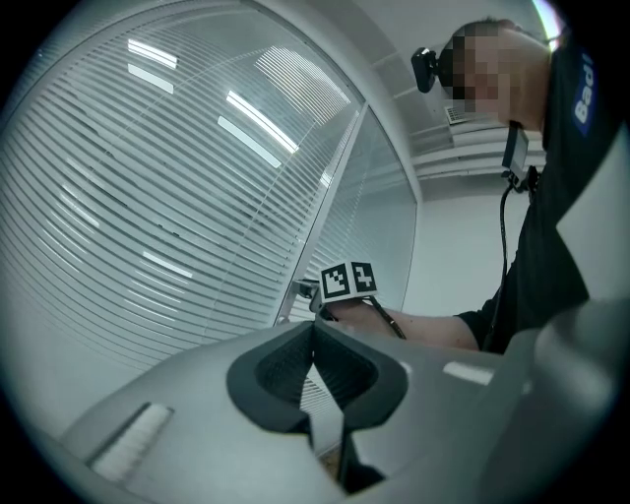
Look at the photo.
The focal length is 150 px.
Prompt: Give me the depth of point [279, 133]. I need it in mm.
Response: 363 mm.

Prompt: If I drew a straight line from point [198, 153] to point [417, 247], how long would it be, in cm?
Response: I get 140 cm.

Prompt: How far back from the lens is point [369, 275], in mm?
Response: Roughly 250 mm.

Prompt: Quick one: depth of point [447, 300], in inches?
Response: 31 in.

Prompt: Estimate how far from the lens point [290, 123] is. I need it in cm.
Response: The camera is 38 cm from point [290, 123].

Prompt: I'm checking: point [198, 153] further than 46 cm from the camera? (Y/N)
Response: N

